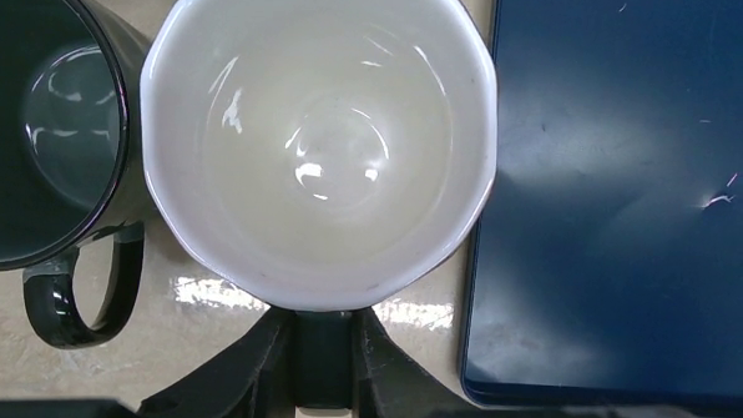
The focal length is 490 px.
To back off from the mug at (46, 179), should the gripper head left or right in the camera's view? right
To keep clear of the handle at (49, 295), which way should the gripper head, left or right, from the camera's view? right
